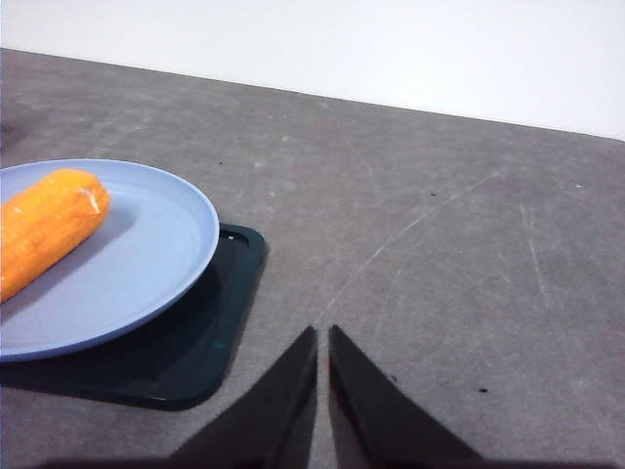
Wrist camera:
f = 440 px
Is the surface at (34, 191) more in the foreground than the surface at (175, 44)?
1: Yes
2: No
1: Yes
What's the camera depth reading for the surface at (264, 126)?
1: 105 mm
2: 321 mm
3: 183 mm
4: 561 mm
4: 561 mm
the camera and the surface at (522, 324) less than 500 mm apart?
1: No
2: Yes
2: Yes
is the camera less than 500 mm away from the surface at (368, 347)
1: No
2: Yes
2: Yes
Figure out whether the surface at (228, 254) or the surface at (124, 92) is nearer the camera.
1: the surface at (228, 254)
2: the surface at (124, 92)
1: the surface at (228, 254)
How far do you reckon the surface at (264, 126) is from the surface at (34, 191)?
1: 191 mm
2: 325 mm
2: 325 mm
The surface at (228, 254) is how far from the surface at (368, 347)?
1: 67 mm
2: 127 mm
2: 127 mm
